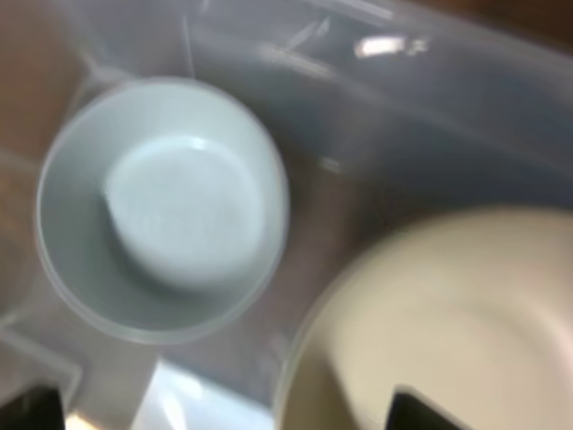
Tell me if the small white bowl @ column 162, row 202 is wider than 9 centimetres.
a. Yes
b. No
a
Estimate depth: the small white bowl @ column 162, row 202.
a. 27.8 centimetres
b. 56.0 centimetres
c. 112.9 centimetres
a
